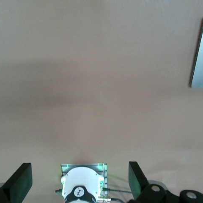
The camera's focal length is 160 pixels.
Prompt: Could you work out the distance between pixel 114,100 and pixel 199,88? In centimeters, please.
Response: 28.5 cm.

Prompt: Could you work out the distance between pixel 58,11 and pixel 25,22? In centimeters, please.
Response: 10.0 cm.

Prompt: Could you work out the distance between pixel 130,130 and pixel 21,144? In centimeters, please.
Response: 43.4 cm.

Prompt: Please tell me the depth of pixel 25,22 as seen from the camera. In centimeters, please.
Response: 45.7 cm.

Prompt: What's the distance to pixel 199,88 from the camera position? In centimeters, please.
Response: 56.2 cm.

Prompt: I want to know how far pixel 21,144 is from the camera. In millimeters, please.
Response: 630 mm.

